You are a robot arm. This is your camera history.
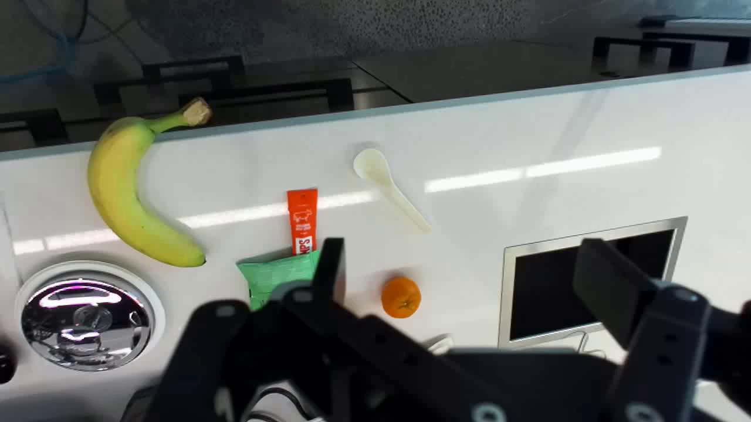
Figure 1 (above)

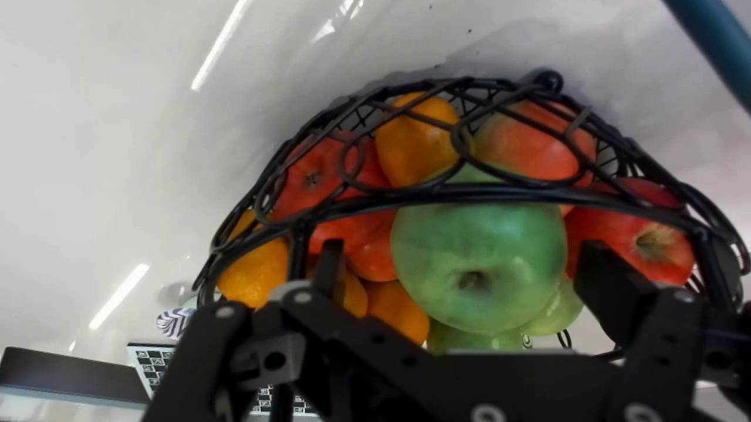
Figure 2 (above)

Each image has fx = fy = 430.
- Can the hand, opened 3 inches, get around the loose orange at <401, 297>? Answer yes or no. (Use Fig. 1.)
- yes
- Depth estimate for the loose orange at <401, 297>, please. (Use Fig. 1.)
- The camera is 22.0 inches from the loose orange at <401, 297>.
